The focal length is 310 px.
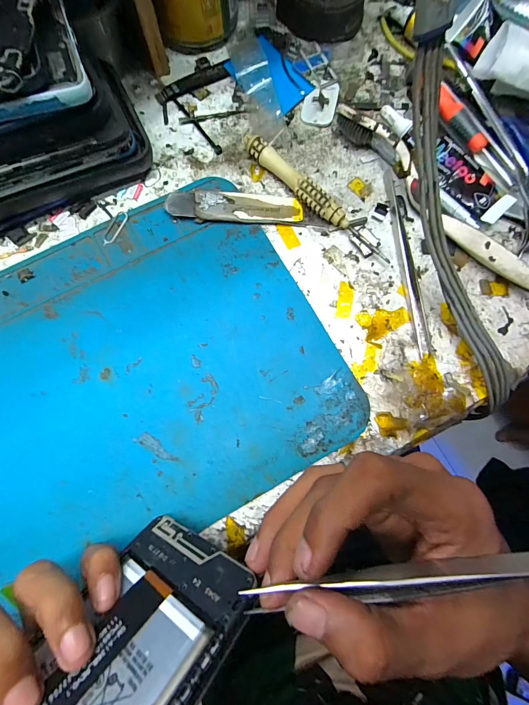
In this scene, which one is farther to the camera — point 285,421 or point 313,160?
point 313,160

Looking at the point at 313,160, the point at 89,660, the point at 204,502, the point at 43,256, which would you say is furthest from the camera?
the point at 313,160

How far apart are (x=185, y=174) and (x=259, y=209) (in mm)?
61

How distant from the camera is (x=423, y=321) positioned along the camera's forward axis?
0.200m

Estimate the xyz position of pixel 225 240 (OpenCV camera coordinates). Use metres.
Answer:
(-0.026, -0.075, 0.210)

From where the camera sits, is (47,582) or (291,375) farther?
(291,375)

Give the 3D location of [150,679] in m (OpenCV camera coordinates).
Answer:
(-0.039, 0.110, 0.106)

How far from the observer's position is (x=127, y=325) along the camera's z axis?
19.9cm

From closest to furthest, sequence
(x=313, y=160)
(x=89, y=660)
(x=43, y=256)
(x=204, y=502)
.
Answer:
(x=89, y=660) < (x=204, y=502) < (x=43, y=256) < (x=313, y=160)

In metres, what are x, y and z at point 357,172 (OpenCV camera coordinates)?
(0.067, -0.130, 0.226)

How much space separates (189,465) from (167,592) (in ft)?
0.200

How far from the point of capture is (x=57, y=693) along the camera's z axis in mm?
108

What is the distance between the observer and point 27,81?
13.7 cm

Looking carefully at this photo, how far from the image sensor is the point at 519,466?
0.994 m

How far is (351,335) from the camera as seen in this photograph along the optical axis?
200 mm

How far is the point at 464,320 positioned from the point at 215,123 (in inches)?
8.65

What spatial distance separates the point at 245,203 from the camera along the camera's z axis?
0.212 meters

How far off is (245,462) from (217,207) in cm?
16.3

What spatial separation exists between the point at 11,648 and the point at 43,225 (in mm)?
221

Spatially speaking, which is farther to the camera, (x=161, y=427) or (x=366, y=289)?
(x=366, y=289)

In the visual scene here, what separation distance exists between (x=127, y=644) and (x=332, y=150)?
29.8cm

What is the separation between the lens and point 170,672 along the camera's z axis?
0.106 metres

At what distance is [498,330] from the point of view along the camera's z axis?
0.202m
